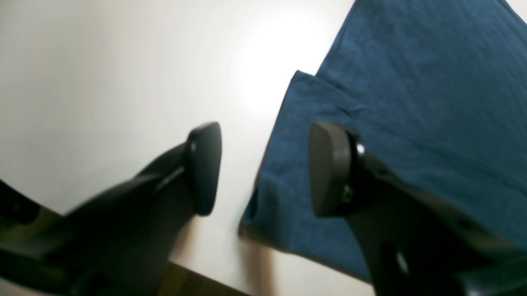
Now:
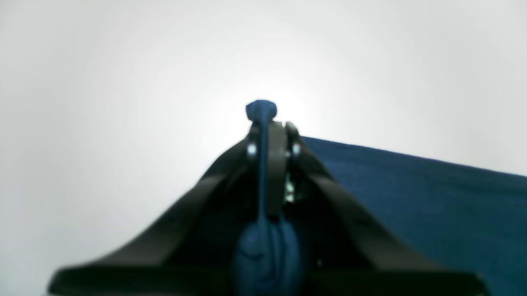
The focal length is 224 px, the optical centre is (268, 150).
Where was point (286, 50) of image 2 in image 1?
out of view
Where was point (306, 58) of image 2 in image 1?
out of view
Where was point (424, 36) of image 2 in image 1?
out of view
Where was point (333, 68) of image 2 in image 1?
out of view
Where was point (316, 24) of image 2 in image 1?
out of view
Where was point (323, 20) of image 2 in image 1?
out of view
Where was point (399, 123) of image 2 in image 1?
out of view
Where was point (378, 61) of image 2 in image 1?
out of view
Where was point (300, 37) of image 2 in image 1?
out of view
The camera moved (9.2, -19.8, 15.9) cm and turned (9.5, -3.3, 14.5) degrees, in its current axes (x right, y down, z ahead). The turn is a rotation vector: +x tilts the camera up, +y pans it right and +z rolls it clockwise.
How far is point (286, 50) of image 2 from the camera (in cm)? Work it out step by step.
In image 1: out of view, so can't triangulate
Estimated depth ≈ 17.3 cm
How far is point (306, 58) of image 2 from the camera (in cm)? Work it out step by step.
In image 1: out of view, so can't triangulate
Estimated depth ≈ 17.3 cm
